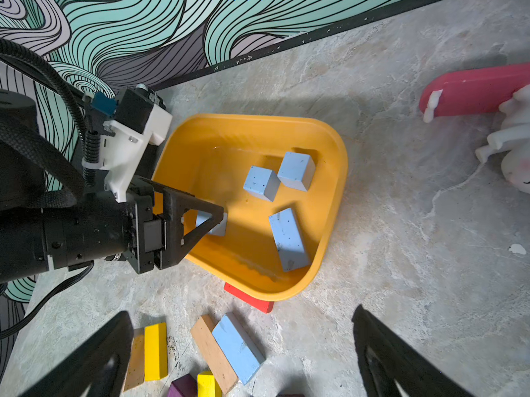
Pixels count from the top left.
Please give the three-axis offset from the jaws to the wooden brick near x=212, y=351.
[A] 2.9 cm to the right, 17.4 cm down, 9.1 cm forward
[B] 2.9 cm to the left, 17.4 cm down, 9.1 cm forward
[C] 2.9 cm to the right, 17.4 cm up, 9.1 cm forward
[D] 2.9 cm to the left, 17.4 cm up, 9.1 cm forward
[B]
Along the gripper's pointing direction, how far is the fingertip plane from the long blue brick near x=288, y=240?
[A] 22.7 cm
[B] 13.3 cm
[B]
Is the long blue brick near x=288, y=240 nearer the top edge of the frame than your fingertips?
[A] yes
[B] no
[A]
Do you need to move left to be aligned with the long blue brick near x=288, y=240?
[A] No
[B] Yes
[A]
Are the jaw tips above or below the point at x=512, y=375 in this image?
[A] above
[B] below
[A]
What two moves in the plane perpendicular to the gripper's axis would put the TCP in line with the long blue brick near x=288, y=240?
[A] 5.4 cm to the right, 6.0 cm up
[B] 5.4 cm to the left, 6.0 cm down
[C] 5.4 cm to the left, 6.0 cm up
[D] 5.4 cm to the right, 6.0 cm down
[D]
